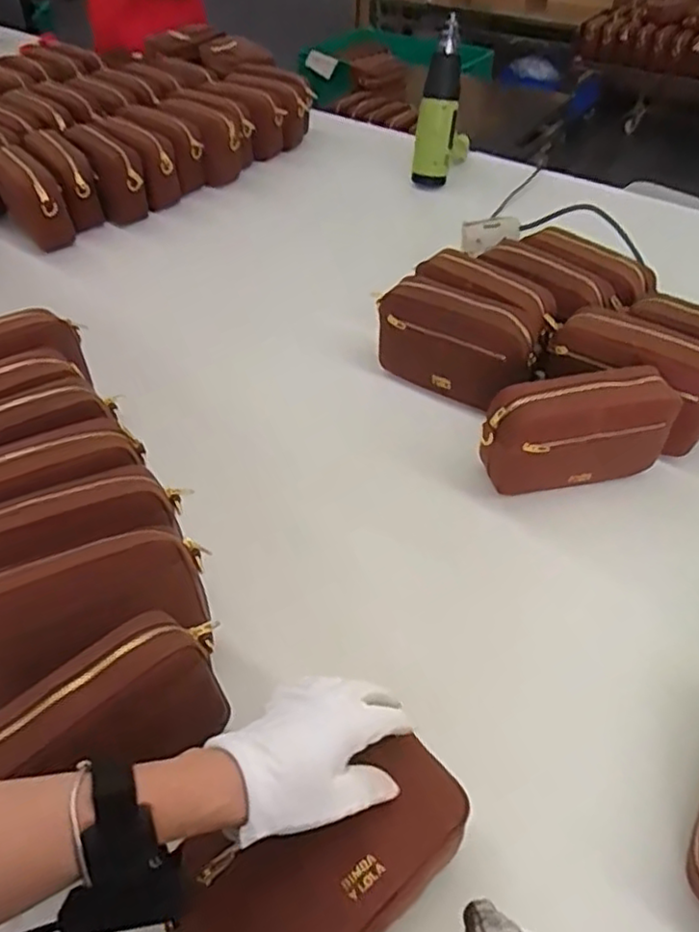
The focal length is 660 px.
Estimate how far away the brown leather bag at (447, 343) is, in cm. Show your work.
Endpoints: (377, 311), (532, 367)
Actual span ≈ 20.6 cm
Span in pixels = sqrt((532 - 377)^2 + (367 - 311)^2) = 165 px
Distance from the camera = focal length * actual span / span in pixels = 660 * 20.6 / 165 = 82.4 cm
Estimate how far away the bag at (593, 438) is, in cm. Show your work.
Endpoints: (479, 442), (680, 410)
Actual span ≈ 21.6 cm
Span in pixels = sqrt((680 - 479)^2 + (442 - 410)^2) = 204 px
Distance from the camera = focal length * actual span / span in pixels = 660 * 21.6 / 204 = 69.9 cm
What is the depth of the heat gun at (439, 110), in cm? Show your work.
Endpoints: (453, 12), (434, 188)
Actual span ≈ 33.8 cm
Span in pixels = sqrt((453 - 434)^2 + (188 - 12)^2) = 177 px
Distance from the camera = focal length * actual span / span in pixels = 660 * 33.8 / 177 = 126.0 cm
